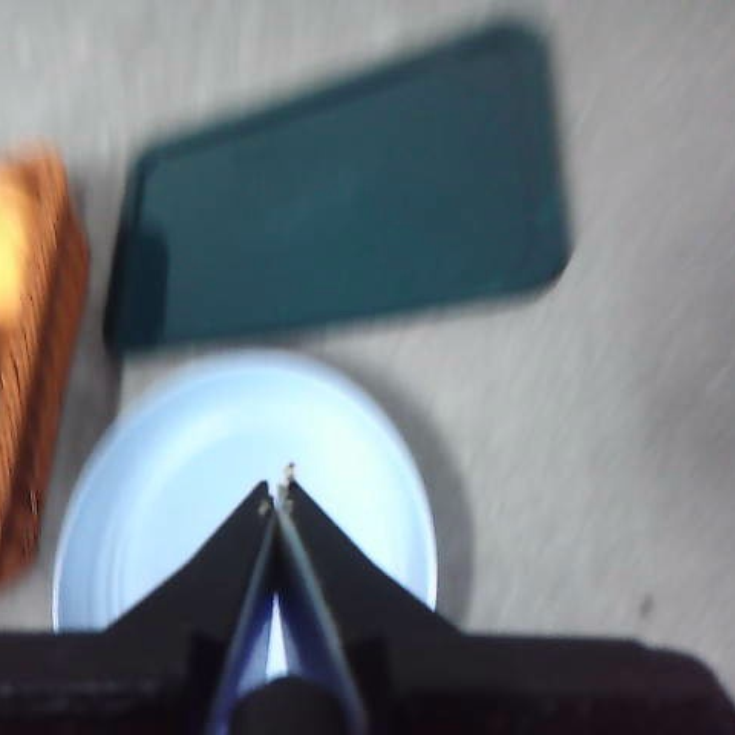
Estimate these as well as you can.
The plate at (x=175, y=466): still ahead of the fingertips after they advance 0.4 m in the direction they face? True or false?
false
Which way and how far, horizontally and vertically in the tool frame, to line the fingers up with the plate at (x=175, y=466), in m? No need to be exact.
left: 0.06 m / down: 0.11 m
